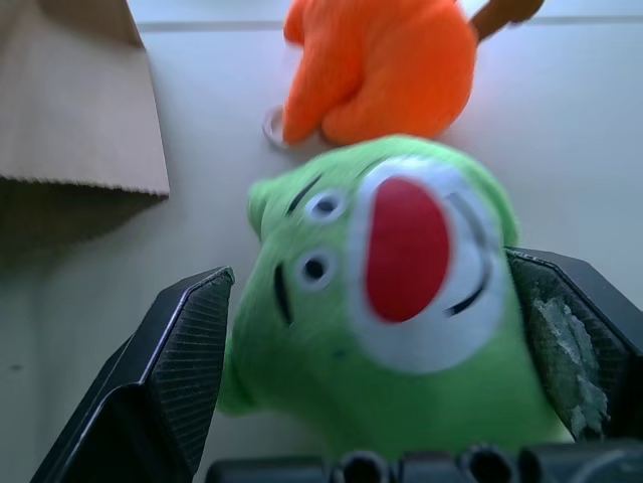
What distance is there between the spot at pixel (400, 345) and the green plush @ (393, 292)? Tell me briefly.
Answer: Approximately 11 millimeters.
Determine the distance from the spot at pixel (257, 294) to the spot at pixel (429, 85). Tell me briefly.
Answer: Roughly 109 millimeters in a straight line.
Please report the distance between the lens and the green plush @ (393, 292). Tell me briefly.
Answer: It's 84 millimeters away.
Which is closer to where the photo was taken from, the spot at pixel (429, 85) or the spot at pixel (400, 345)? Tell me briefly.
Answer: That's the spot at pixel (400, 345).
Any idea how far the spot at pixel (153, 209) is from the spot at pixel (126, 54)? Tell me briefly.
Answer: ~98 millimeters
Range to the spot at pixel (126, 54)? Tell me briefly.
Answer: Looks like 201 millimeters.
